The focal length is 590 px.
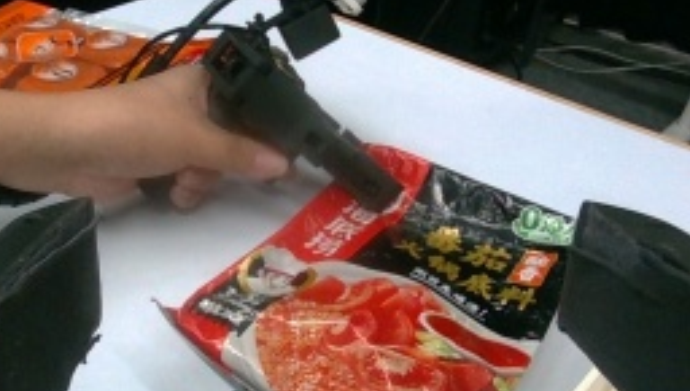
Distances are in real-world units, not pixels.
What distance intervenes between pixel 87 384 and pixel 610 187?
0.350m

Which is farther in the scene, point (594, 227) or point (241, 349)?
point (241, 349)

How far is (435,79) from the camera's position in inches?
20.81

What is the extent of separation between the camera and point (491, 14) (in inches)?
71.78

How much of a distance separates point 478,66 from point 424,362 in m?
1.661

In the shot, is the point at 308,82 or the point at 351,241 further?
the point at 308,82

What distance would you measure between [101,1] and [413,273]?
128.3cm

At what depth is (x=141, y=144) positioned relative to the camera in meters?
0.298

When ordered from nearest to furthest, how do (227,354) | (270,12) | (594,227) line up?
(594,227) < (227,354) < (270,12)

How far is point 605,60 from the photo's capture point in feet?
6.737

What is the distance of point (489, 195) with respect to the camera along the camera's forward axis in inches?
14.07

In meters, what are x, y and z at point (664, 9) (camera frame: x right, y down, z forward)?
(1.026, -0.605, 2.049)

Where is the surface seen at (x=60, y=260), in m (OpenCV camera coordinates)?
(-0.040, 0.009, 0.077)

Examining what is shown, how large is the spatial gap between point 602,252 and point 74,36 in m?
0.529

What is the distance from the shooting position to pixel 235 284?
0.918 ft

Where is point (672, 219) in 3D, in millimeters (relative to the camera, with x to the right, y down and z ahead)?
(204, 16, 397)

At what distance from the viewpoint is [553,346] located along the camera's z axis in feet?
1.010

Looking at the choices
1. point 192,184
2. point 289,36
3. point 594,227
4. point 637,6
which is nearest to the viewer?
point 594,227

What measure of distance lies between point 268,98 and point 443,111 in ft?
0.723

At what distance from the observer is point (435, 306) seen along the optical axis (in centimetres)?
28.4

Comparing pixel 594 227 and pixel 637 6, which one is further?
pixel 637 6

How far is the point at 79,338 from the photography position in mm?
84

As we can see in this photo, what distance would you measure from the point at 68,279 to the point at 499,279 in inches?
10.62
